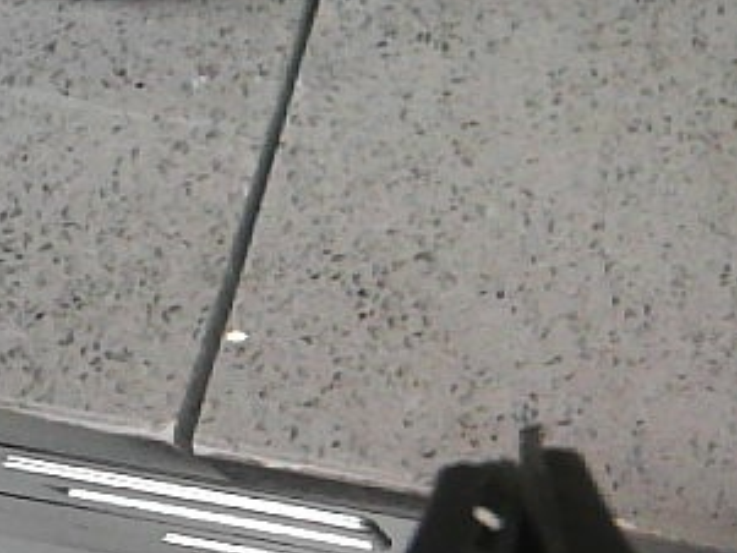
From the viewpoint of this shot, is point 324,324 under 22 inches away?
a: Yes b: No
a

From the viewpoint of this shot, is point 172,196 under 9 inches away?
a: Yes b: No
b

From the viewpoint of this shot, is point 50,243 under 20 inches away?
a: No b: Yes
b

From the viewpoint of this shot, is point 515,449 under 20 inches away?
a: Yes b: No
a

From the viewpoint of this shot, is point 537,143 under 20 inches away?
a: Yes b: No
a

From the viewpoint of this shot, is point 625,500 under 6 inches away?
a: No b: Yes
a

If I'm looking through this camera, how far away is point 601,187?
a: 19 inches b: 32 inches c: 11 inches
c

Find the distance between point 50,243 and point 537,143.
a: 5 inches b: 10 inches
a

